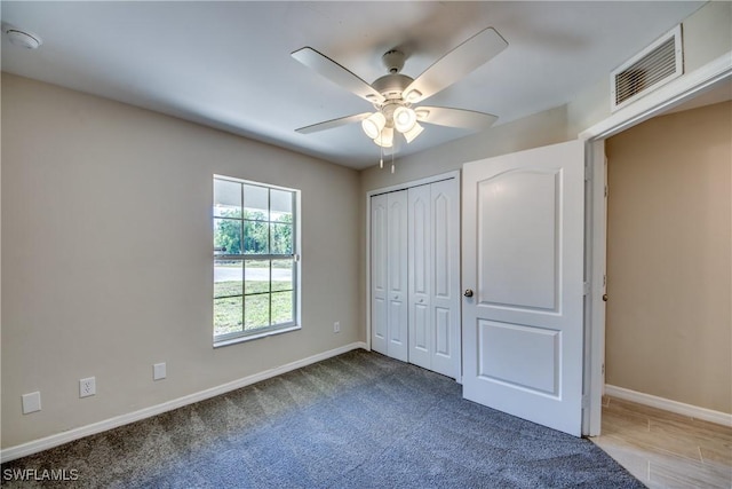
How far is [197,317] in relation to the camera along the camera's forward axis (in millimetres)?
2584

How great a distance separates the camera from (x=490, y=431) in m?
2.13

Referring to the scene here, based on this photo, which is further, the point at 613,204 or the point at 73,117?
the point at 613,204

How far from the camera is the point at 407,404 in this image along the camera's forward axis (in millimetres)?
2516

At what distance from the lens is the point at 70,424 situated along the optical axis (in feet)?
6.62

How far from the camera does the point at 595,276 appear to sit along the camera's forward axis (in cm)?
205

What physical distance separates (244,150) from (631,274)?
365 centimetres

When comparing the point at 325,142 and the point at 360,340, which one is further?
the point at 360,340

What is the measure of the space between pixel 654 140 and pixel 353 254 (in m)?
3.09

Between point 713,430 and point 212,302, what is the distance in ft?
12.9

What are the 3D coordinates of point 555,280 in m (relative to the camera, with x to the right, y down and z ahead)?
(1.34, 0.25, 2.13)

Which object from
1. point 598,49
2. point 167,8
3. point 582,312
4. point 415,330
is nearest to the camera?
point 167,8

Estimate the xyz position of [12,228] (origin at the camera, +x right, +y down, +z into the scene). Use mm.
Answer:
(-2152, -97, 1833)

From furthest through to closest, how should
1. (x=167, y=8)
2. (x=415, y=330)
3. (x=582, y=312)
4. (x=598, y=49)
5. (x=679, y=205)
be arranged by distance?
1. (x=415, y=330)
2. (x=679, y=205)
3. (x=582, y=312)
4. (x=598, y=49)
5. (x=167, y=8)

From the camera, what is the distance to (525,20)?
1.44m

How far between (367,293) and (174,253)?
222 cm

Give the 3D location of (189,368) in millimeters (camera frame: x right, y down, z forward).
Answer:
(-1488, 1040, 2539)

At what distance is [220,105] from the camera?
2291 mm

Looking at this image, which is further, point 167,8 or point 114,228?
point 114,228

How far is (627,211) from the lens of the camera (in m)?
2.60

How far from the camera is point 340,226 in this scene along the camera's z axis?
3.79 metres

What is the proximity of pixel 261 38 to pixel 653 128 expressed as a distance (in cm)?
305

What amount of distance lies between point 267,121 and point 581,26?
219cm
